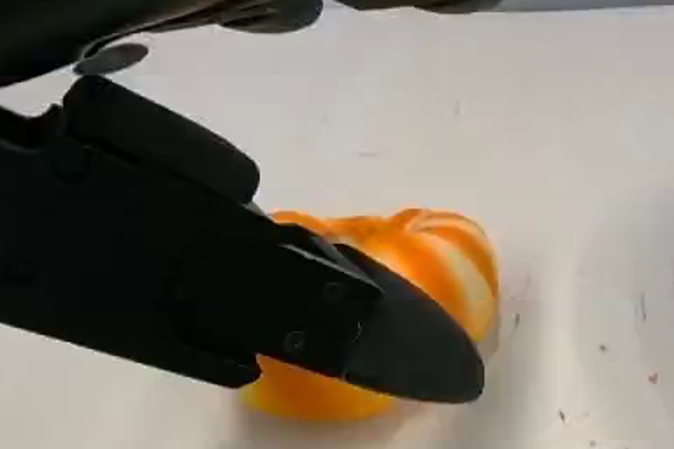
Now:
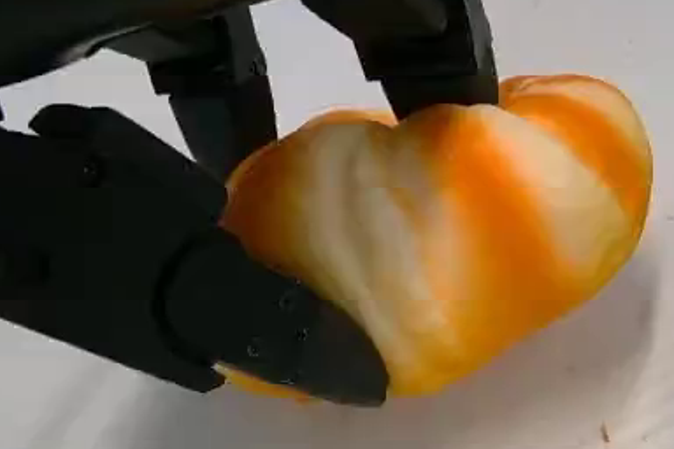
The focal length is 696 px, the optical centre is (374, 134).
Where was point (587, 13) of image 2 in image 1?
[496, 115]
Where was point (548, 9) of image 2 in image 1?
[466, 113]
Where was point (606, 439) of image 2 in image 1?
[563, 418]
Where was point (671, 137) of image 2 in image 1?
[573, 208]
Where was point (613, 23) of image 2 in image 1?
[518, 123]
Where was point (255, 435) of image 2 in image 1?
out of view
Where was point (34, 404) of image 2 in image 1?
out of view
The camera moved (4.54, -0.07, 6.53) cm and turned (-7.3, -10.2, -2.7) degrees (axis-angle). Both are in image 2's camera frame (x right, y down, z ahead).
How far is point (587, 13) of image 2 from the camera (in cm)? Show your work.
Same point in image 1: (496, 115)
Lens distortion: small
Corrected for the turn = (496, 115) rotated by (7.3, 10.2, 2.7) degrees = (635, 31)
Shift in x = 635 − 587 = 48 px
Pixels from centre = 635 − 374 = 261 px
Depth = (focal length × move right − pixels from centre × move ahead) ÷ shift = (696 × 4.54 − 261 × 6.53) ÷ 48 = (3159.84 − 1704.33) ÷ 48 = 1455.51 ÷ 48 = 30.3 cm
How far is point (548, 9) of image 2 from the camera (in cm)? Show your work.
Same point in image 1: (466, 113)
Lens distortion: small
Corrected for the turn = (466, 113) rotated by (7.3, 10.2, 2.7) degrees = (602, 28)
Shift in x = 602 − 548 = 54 px
Pixels from centre = 602 − 374 = 228 px
Depth = (focal length × move right − pixels from centre × move ahead) ÷ shift = (696 × 4.54 − 228 × 6.53) ÷ 54 = (3159.84 − 1488.84) ÷ 54 = 1671 ÷ 54 = 30.9 cm
